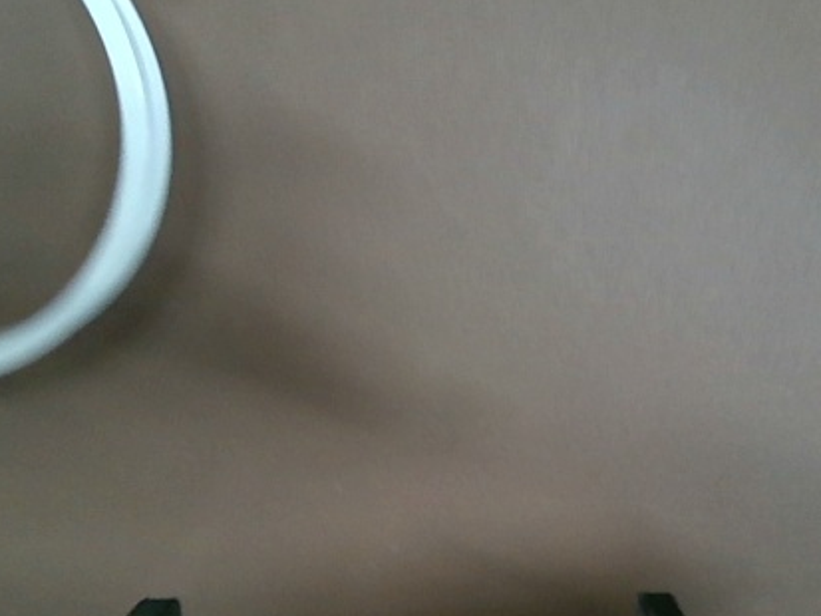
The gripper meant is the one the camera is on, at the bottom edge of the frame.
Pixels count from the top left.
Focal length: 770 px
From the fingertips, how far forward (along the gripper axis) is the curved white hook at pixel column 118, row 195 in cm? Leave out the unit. 8.8
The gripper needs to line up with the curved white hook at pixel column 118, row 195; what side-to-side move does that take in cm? 9.9 left
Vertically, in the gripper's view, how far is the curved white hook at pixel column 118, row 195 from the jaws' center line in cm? 9.5 up
